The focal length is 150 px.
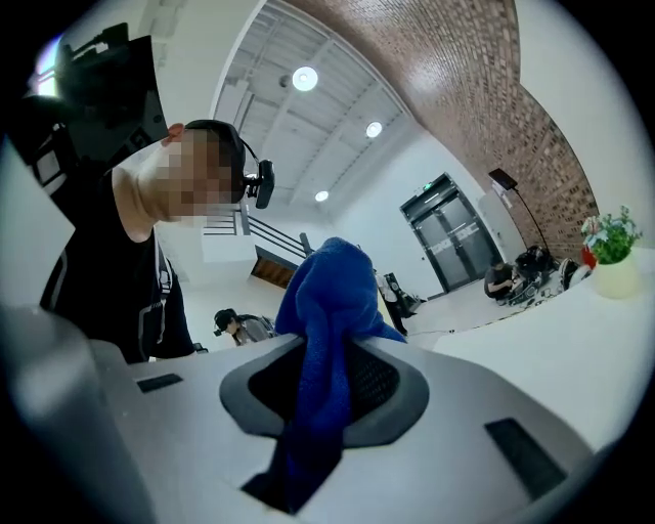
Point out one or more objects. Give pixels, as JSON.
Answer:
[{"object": "cloth", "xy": [330, 297]}]

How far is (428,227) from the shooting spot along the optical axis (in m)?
4.333

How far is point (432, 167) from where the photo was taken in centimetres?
384.8

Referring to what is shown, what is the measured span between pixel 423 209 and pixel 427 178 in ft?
3.257

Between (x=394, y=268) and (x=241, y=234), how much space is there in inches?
191.62

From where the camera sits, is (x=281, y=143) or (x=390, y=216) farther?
(x=390, y=216)

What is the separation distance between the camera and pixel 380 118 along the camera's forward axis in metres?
4.157

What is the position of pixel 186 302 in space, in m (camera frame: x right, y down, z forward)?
(-3.503, 1.083, 2.965)

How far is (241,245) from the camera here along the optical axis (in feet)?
10.140

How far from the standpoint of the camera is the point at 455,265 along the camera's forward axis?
3.794 metres

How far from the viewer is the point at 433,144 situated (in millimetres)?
3644

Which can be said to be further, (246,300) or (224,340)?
(246,300)

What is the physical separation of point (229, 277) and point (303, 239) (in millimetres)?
2214

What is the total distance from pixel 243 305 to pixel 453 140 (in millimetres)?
6741

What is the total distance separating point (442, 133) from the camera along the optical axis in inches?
108.36

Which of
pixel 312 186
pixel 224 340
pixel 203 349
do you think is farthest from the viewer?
pixel 312 186

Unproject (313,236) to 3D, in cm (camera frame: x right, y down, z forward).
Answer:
(-59.9, -91.2, 635.5)

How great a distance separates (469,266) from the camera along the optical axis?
137.98 inches
